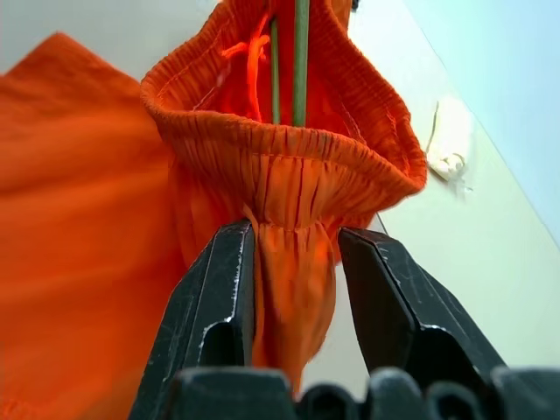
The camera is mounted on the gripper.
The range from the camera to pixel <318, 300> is 0.101m.
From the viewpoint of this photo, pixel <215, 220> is 0.121m away.
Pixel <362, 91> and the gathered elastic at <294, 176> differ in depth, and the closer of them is the gathered elastic at <294, 176>.
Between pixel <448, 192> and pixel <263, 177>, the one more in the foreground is pixel <263, 177>.
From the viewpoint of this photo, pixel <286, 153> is 0.093m away.
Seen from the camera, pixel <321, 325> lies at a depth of 0.104m.
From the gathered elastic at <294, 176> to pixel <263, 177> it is 0.008m.
